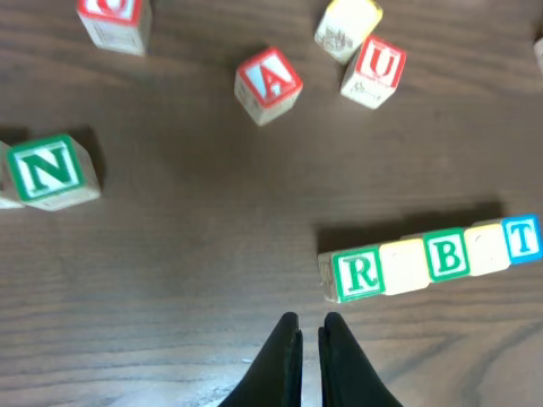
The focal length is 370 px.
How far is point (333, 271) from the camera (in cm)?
21.0
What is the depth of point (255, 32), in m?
0.248
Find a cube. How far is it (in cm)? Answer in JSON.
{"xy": [115, 18], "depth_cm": 19.6}
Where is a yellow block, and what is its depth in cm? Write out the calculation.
Pixel: (402, 254)
Edge pixels: (399, 241), (407, 291)
Size in pixels = √((407 − 399)² + (291 − 241)²) = 51 px
Real size ≈ 3.0 cm
Distance = focal length × real size ÷ size in pixels = 370 × 3.0 ÷ 51 = 21.8 cm
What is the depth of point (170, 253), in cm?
21.6
